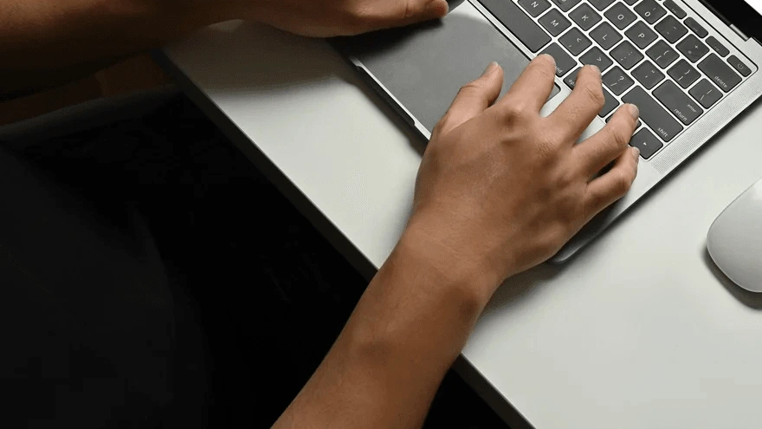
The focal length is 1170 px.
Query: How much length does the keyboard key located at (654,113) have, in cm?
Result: It's 4.3 cm long.
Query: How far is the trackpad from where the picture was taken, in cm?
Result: Roughly 82.2 cm.
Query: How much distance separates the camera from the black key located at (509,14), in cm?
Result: 82.9 cm, roughly.
